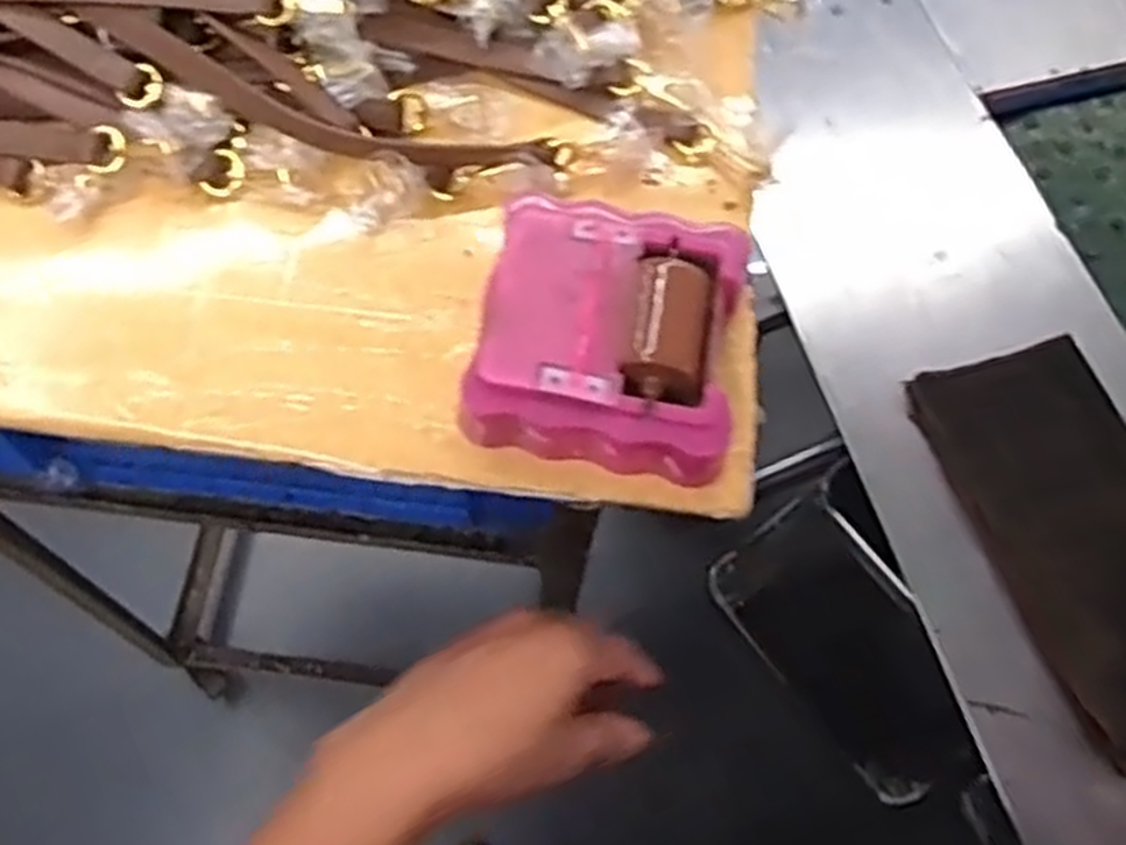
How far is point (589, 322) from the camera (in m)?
0.408
